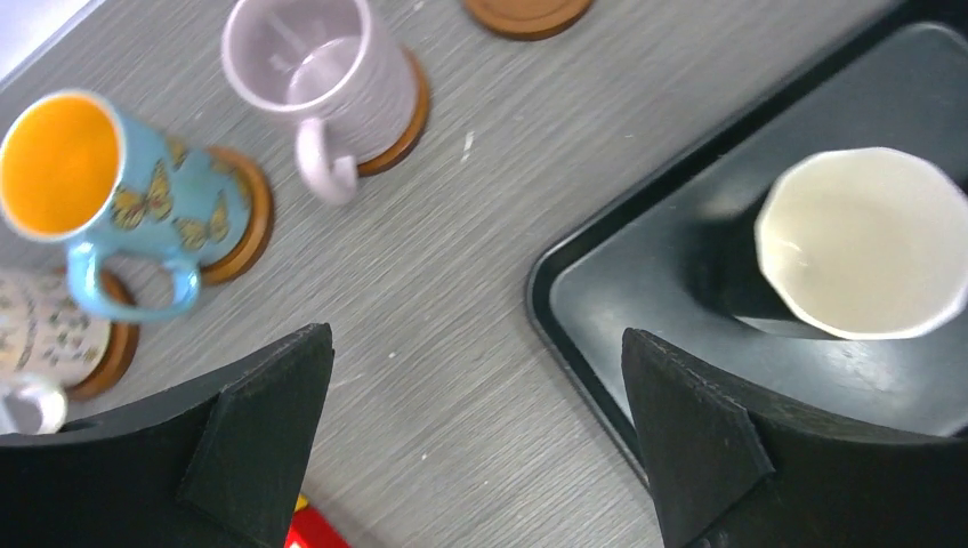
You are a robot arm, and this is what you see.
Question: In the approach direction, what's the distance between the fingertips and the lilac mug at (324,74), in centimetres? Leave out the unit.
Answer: 28

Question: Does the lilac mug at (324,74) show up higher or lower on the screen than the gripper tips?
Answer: higher

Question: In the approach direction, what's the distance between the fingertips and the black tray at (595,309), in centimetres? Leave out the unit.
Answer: 11

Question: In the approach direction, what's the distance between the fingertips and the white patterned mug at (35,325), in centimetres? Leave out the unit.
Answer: 10

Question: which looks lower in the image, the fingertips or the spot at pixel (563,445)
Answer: the spot at pixel (563,445)

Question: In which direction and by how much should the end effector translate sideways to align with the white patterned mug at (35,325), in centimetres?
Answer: left 29

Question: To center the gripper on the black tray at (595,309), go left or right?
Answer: right

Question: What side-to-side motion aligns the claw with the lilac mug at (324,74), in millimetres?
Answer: left 118

